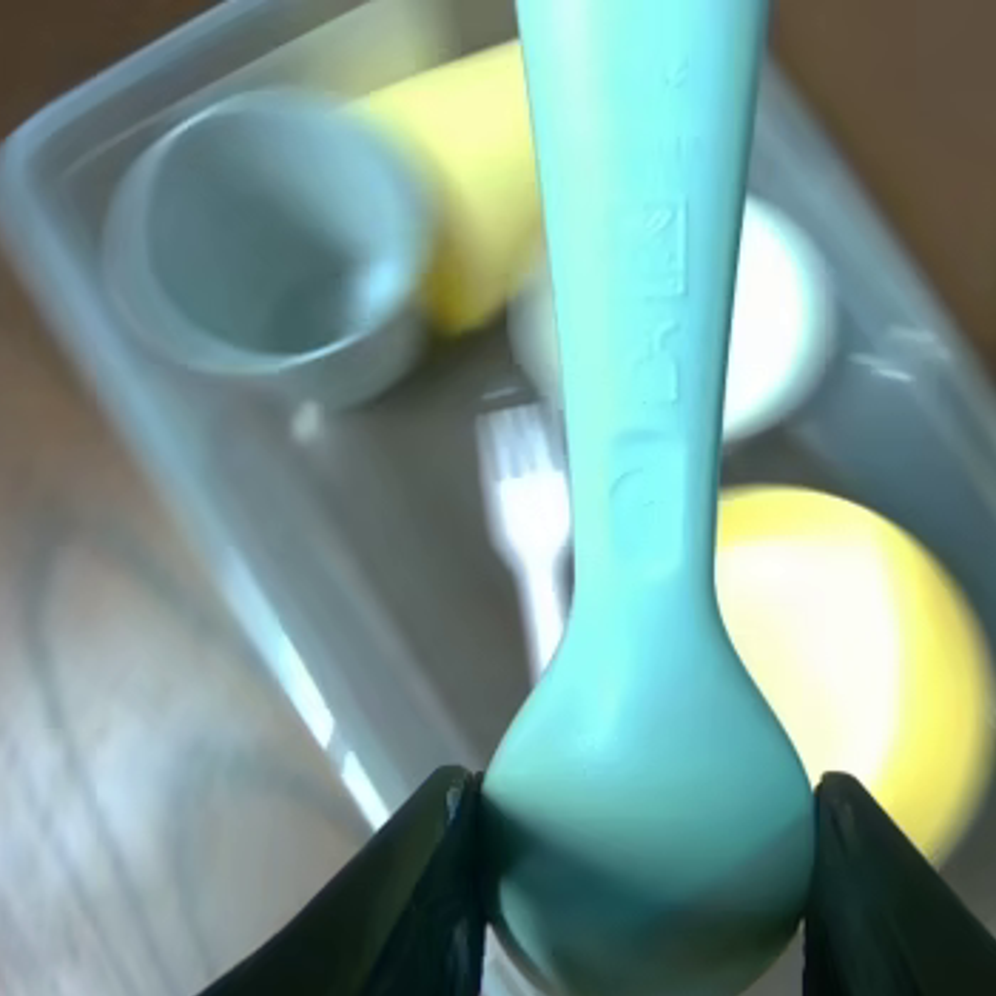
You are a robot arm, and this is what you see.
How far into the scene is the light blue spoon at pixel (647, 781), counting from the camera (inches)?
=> The light blue spoon at pixel (647, 781) sits about 3.2in away.
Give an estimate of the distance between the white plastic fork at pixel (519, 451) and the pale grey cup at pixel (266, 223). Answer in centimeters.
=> roughly 10.9cm
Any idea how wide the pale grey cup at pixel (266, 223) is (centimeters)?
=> Somewhere near 8.3cm.
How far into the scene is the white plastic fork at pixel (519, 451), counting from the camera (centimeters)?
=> Its depth is about 32.6cm.
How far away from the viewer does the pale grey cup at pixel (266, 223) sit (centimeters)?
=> Approximately 26.3cm.
